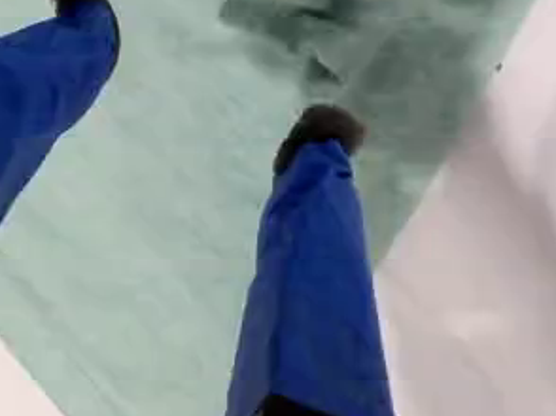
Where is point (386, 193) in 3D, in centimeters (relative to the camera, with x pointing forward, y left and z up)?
(28.0, -3.3, 0.4)

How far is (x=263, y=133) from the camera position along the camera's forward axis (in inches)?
11.67

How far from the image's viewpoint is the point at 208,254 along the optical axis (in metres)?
0.321

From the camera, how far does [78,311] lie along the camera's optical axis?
35.6 centimetres

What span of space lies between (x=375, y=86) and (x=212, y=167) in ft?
0.218

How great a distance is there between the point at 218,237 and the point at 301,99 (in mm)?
60

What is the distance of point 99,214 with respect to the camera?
33.5 cm

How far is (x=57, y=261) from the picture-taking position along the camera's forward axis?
35.1 cm

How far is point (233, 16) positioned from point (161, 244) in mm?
89

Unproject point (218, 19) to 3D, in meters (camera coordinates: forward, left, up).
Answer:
(0.291, 0.019, 0.059)

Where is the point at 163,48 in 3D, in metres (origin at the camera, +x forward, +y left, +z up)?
(0.304, 0.038, 0.053)

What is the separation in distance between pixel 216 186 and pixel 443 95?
0.286ft

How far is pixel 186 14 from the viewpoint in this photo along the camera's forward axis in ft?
0.975

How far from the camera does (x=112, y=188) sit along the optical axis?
1.077 feet

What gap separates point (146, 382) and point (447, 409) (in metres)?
0.118

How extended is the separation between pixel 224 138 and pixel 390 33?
6.8 centimetres

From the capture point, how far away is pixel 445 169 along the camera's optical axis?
0.269 metres

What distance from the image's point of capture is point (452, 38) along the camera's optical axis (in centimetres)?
25.6
